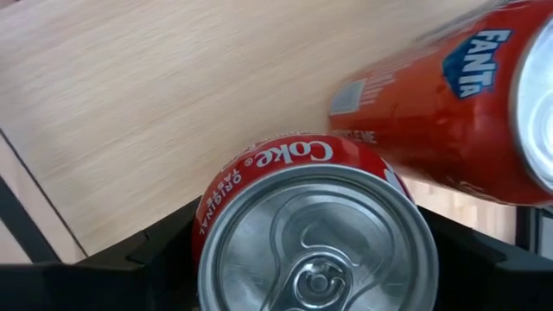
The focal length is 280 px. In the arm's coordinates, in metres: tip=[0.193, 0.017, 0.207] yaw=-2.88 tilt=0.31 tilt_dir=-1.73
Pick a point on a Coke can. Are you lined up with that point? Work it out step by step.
Coke can: at (315, 233)
Going straight down, the gripper lands at: (301, 204)
Offset right in the image ≈ -0.006 m (measured parallel to the ground, though from here the point appears right of the landing spot)
Offset up in the image ≈ 0.003 m
Image right, in the arm's axes = (cos(yaw), sin(yaw)) = (cos(-2.88), sin(-2.88)) = (-0.966, -0.259)
Image up, in the arm's axes = (-sin(yaw), cos(yaw)) = (0.259, -0.966)
Move = offset right × image right + offset up × image up = -0.006 × (-0.966, -0.259) + 0.003 × (0.259, -0.966) = (0.007, -0.001) m
New position = tip + move = (0.193, 0.017) + (0.007, -0.001) = (0.200, 0.016) m
Length of the move = √(0.007² + (-0.001)²) = 0.007 m
Lined up (within 0.02 m)? 0.007 < 0.02, so yes
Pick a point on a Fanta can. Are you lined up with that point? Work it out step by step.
Fanta can: at (457, 103)
Going straight down, the gripper lands at: (301, 204)
Offset right in the image ≈ 0.036 m
Offset up in the image ≈ 0.036 m
Image right, in the arm's axes = (cos(yaw), sin(yaw)) = (cos(-2.88), sin(-2.88)) = (-0.966, -0.259)
Image up, in the arm's axes = (-sin(yaw), cos(yaw)) = (0.259, -0.966)
Move = offset right × image right + offset up × image up = 0.036 × (-0.966, -0.259) + 0.036 × (0.259, -0.966) = (-0.025, -0.044) m
New position = tip + move = (0.193, 0.017) + (-0.025, -0.044) = (0.168, -0.027) m
Length of the move = √((-0.025)² + (-0.044)²) = 0.051 m
Lined up (within 0.02 m)? 0.051 ≥ 0.02, so no
